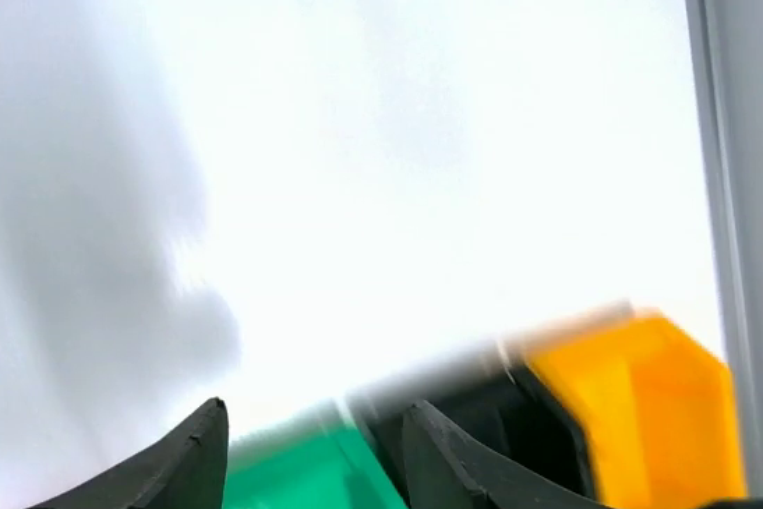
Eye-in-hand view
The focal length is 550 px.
[request] Along the gripper's forward direction, how far do the fingertips have left to the yellow bin at 649,398?
[reply] 16 cm.
[request] gripper has to go right for the yellow bin at 649,398? True or false?
[reply] True.
